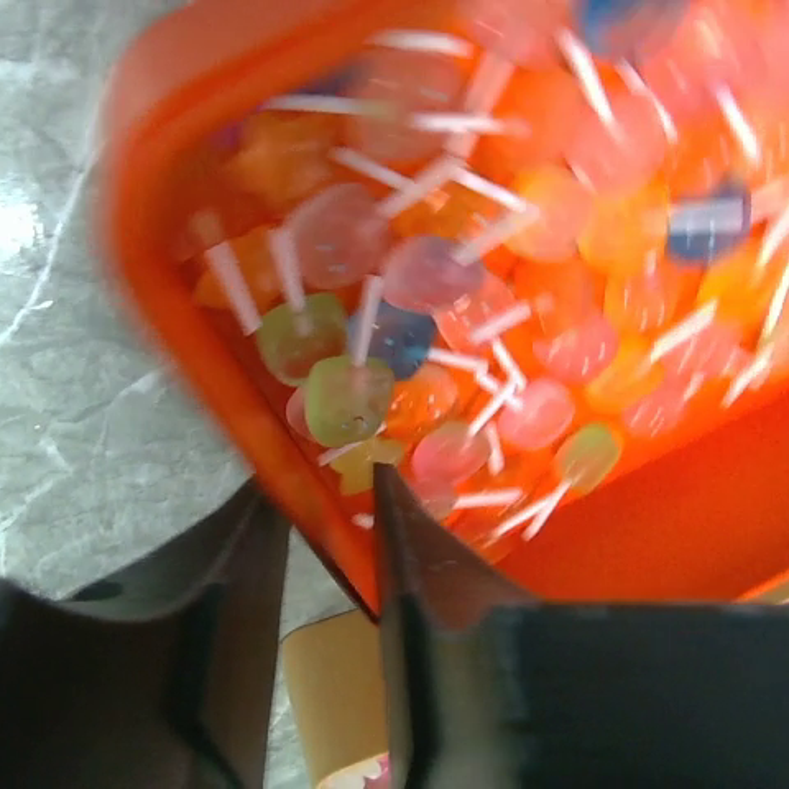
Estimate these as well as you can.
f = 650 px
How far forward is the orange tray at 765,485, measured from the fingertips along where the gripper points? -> 12 millimetres
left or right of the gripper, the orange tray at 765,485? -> right
